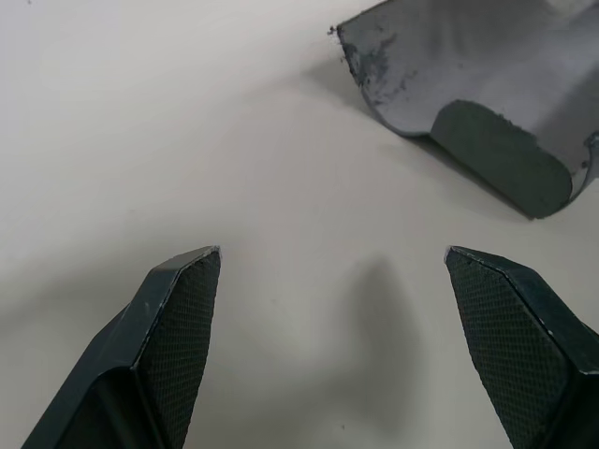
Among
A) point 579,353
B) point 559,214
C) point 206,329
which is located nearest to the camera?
point 579,353

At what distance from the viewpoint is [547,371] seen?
0.200 feet

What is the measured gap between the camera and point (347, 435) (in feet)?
0.34

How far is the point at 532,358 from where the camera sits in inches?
2.54

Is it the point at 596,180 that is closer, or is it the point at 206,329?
the point at 206,329

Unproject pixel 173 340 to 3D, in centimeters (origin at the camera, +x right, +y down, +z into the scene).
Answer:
(-2.3, 2.1, 6.8)

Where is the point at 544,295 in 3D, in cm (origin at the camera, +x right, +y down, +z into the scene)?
(4.6, 1.3, 6.8)

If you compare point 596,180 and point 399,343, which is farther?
point 596,180

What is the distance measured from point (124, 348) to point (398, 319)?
0.09 m

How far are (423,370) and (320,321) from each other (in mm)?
35

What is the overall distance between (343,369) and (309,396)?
0.01 meters

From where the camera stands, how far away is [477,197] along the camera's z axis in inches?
5.90

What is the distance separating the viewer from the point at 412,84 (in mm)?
174

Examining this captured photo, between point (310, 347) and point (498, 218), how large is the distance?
0.09m

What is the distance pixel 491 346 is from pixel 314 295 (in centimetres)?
6.2

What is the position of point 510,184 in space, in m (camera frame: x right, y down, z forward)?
(0.081, -0.016, 0.141)

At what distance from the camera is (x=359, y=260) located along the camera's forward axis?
0.443ft

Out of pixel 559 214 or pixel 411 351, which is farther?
pixel 559 214

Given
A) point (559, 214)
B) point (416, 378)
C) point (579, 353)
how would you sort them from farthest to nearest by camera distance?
point (559, 214), point (416, 378), point (579, 353)

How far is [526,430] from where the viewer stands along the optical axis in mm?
66

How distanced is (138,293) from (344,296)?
0.246 ft

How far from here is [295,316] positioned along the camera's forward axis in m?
0.12

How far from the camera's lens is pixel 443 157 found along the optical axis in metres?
0.16
